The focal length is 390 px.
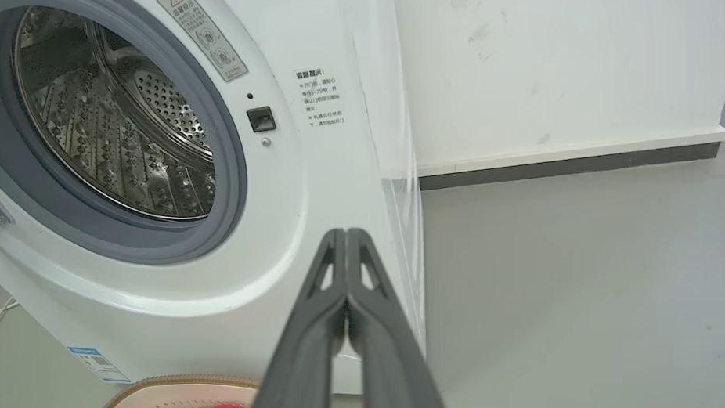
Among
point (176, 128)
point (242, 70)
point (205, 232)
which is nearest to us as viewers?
point (242, 70)

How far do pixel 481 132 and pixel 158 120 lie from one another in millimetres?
745

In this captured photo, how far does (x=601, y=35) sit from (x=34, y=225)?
1.04 meters

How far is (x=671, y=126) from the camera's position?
88.9cm

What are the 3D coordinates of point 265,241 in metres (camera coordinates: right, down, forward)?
(-0.114, 0.044, 0.448)

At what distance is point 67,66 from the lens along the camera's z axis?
0.63 meters

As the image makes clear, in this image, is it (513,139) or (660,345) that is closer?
(660,345)

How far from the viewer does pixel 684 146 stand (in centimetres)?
91.1

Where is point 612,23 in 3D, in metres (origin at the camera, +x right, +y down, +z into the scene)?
(0.496, -0.359, 0.792)

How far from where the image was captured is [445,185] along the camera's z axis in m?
1.07

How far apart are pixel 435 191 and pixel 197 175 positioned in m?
0.61

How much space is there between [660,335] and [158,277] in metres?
0.77

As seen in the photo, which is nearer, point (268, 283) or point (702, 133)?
point (268, 283)

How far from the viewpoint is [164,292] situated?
528 millimetres

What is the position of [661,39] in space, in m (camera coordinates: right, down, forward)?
(0.597, -0.328, 0.794)

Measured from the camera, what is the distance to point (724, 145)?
37.66 inches

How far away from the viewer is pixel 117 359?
63.4 centimetres

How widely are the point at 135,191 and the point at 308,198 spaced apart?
0.51m

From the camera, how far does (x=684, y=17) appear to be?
2.523 ft

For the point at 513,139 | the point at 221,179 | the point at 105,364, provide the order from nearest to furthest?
the point at 221,179 → the point at 105,364 → the point at 513,139

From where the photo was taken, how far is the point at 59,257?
0.52 m

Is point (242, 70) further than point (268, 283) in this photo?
No

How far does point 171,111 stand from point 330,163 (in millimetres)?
614
